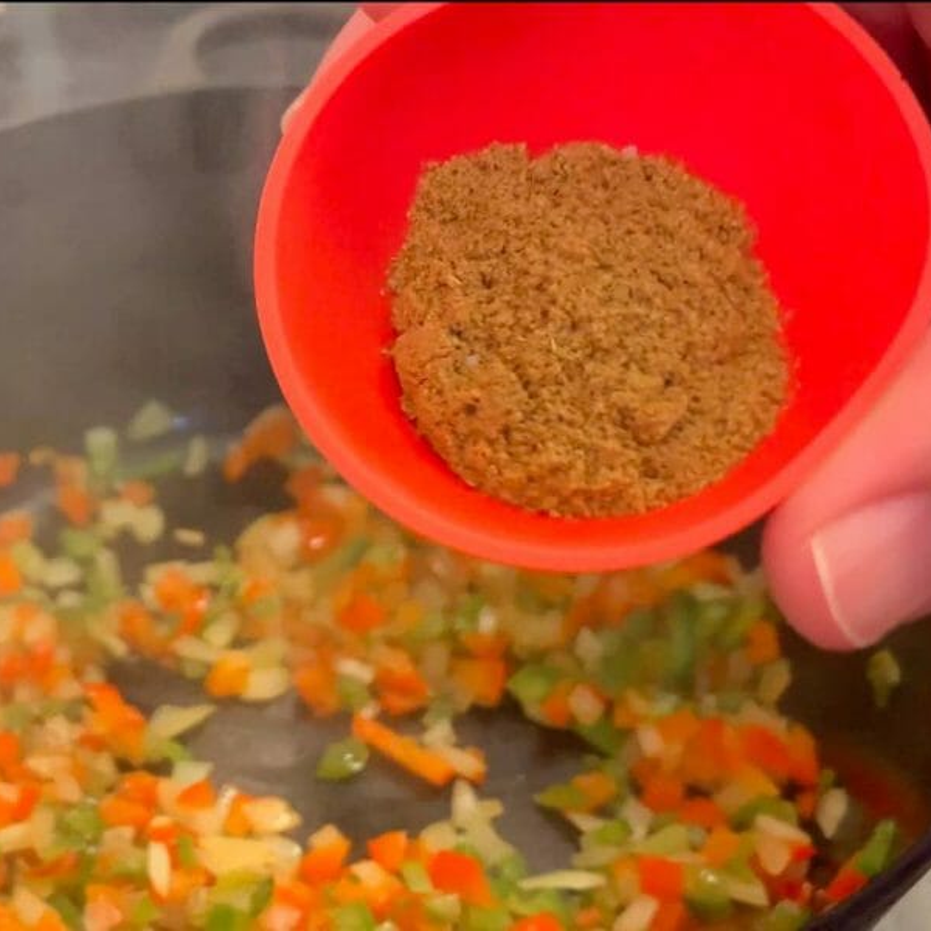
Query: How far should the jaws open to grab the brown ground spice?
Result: I'd put it at 39 mm.
